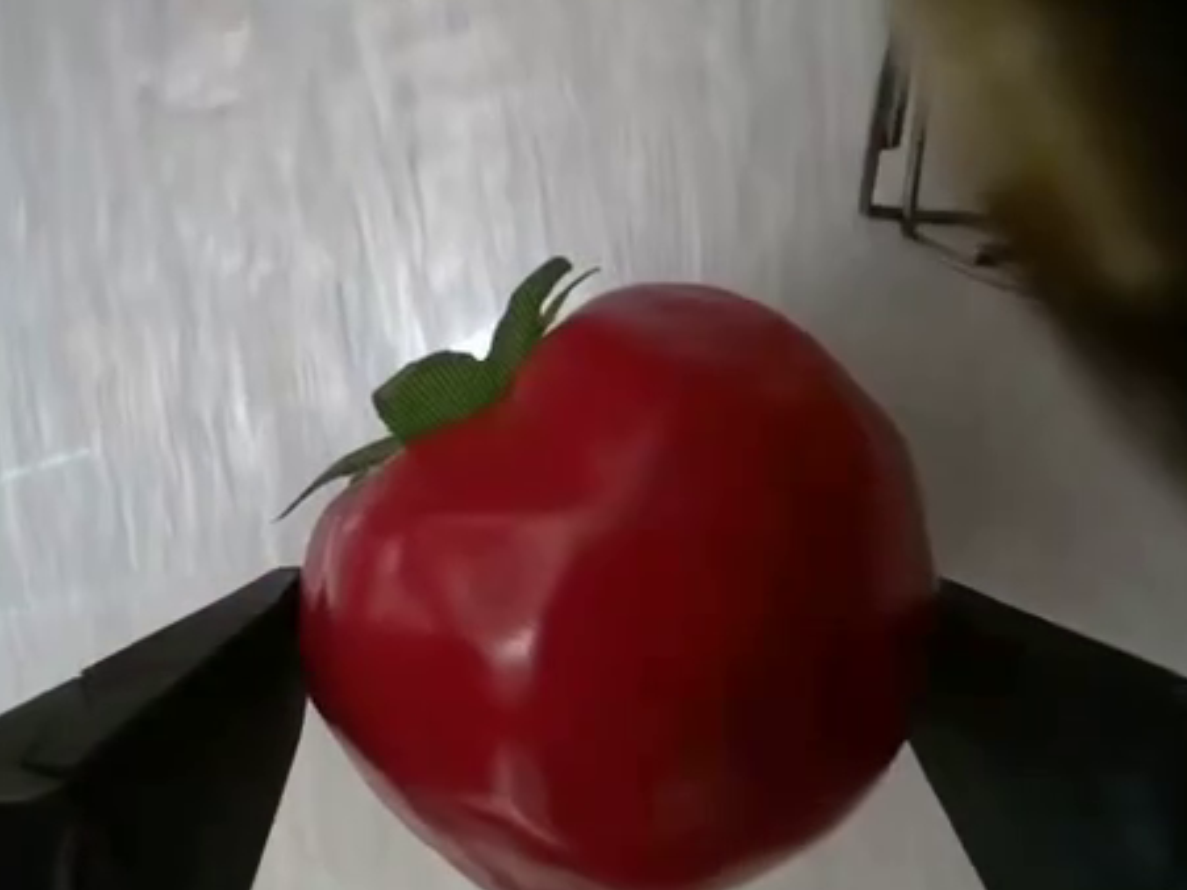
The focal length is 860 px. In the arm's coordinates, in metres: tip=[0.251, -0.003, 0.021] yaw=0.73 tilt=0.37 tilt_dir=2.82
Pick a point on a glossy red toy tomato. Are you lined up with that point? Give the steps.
Glossy red toy tomato: pixel (622, 593)
Spot straight below the gripper: (597, 611)
Error right in the image ≈ 0.007 m
Error up in the image ≈ 0.009 m
Image right, in the arm's axes = (cos(yaw), sin(yaw)) = (cos(0.73), sin(0.73)) = (0.745, 0.667)
Image up, in the arm's axes = (-sin(yaw), cos(yaw)) = (-0.667, 0.745)
Move = error right × image right + error up × image up = 0.007 × (0.745, 0.667) + 0.009 × (-0.667, 0.745) = (-0.001, 0.011) m
New position = tip + move = (0.251, -0.003) + (-0.001, 0.011) = (0.250, 0.008) m
Distance to move = √((-0.001)² + 0.011²) = 0.011 m
Lined up (within 0.02 m)? 0.011 < 0.02, so yes
